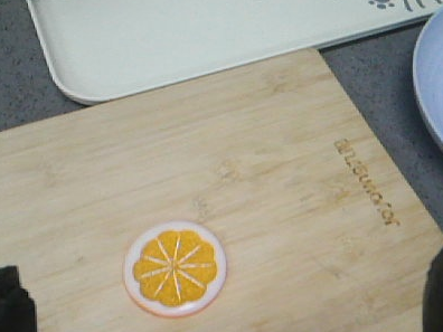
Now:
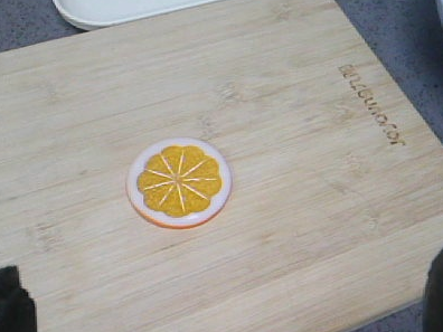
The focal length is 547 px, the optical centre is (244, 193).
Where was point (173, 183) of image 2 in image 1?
[169, 270]
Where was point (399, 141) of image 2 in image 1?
[394, 221]
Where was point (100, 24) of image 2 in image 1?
[98, 99]
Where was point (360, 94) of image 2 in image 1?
[355, 171]
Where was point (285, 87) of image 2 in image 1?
[280, 163]
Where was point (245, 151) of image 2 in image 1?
[241, 232]
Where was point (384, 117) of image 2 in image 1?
[378, 196]
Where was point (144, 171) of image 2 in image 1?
[141, 258]
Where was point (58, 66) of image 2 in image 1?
[56, 145]
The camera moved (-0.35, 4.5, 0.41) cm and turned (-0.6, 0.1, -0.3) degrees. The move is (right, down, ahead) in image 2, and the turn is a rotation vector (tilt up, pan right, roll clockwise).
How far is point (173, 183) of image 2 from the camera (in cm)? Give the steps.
Same point in image 1: (169, 270)
Lens distortion: small
With the camera's turn undone = (169, 270) rotated by (0.6, -0.1, 0.3) degrees = (168, 264)
Disparity in y = 264 - 183 = 81 px
Pixels from centre = 264 - 193 = 71 px
Depth = (focal length * move down - pixels from centre * move ahead) / disparity = (547 * 4.5 - 71 * 0.41) / 81 = (2461.5 - 29.11) / 81 = 2432.39 / 81 = 30.0 cm
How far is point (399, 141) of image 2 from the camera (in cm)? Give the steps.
Same point in image 1: (394, 221)
Lens distortion: small
With the camera's turn undone = (394, 221) rotated by (0.6, -0.1, 0.3) degrees = (393, 216)
Disparity in y = 216 - 141 = 75 px
Pixels from centre = 216 - 193 = 23 px
Depth = (focal length * move down - pixels from centre * move ahead) / disparity = (547 * 4.5 - 23 * 0.41) / 75 = (2461.5 - 9.43) / 75 = 2452.07 / 75 = 32.7 cm
